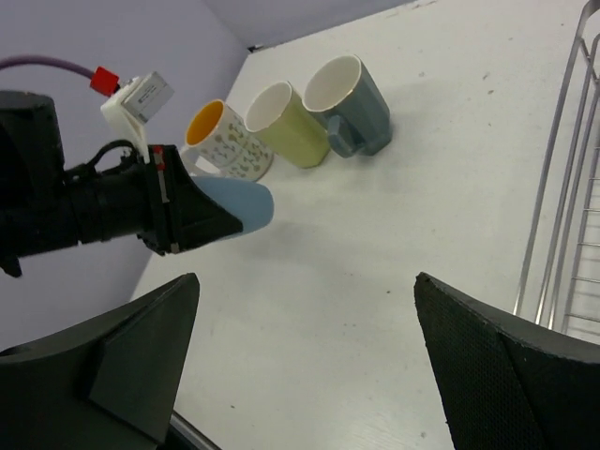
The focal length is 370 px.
A guess about which side of the orange-inside white cup at (220, 141) the grey cup at (352, 104) is on turned out incorrect. Which side was guessed, right or left?
left

Suppose the grey cup at (352, 104) and the orange-inside white cup at (220, 141) trade spots. Would the grey cup at (352, 104) then be the one farther left in the image?
yes

